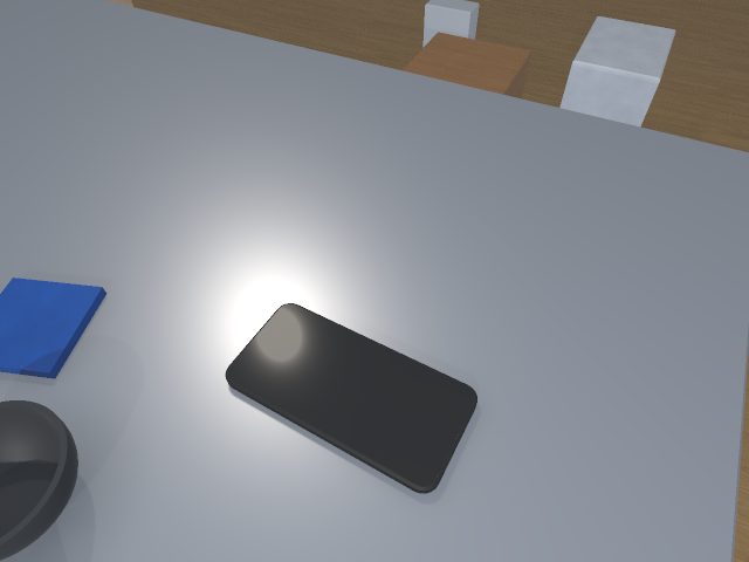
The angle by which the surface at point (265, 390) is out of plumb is 90 deg.
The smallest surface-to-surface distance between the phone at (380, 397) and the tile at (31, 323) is 11.2 centimetres.
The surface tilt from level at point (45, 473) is 0 deg.
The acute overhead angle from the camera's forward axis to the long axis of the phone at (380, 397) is 58 deg.
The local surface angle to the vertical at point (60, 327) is 90 deg.
